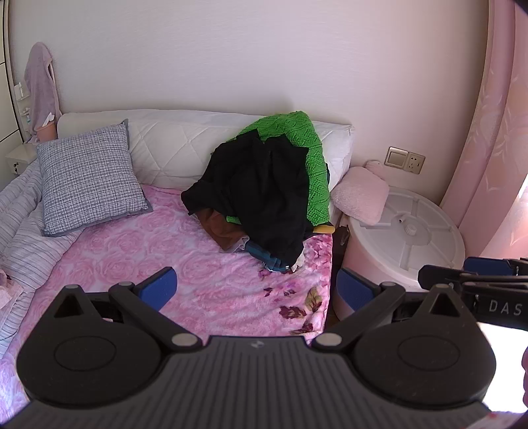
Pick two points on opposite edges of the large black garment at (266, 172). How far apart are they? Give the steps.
True size ≈ 26.9 cm
Opposite edges: (241, 223), (286, 136)
Size in pixels = √((286 − 241)² + (223 − 136)²) = 98 px
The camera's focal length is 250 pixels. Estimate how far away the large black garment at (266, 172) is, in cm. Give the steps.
Distance = focal length × true size / size in pixels = 250 × 26.9 / 98 = 68.6 cm
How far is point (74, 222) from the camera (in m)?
0.644
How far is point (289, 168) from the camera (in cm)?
63.1
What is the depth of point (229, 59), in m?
0.765
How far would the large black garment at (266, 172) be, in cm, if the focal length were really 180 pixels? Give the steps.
Distance = focal length × true size / size in pixels = 180 × 26.9 / 98 = 49.4 cm
